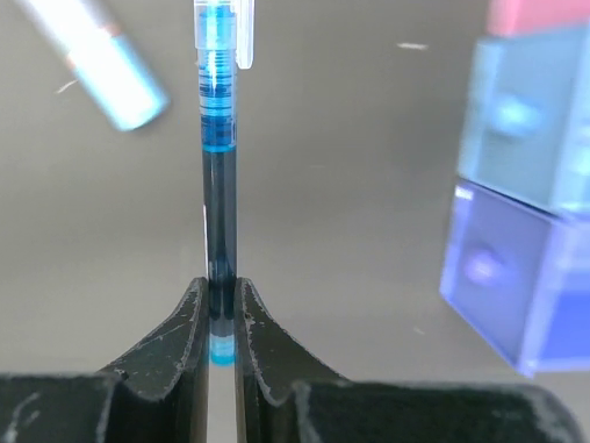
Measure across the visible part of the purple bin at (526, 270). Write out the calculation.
Actual size ≈ 7.4 cm
Edges: (517, 369), (541, 212)
Apparent size = sqrt((541 - 517)^2 + (369 - 212)^2) = 159 px
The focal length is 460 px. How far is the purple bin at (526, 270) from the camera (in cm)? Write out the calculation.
Distance = focal length * actual size / apparent size = 460 * 7.4 / 159 = 21.4 cm
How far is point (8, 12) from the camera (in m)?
0.221
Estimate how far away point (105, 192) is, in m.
0.249
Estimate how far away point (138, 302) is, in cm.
26.9
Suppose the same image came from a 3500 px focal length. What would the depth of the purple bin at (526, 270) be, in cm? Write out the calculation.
Distance = focal length * actual size / apparent size = 3500 * 7.4 / 159 = 162.9 cm
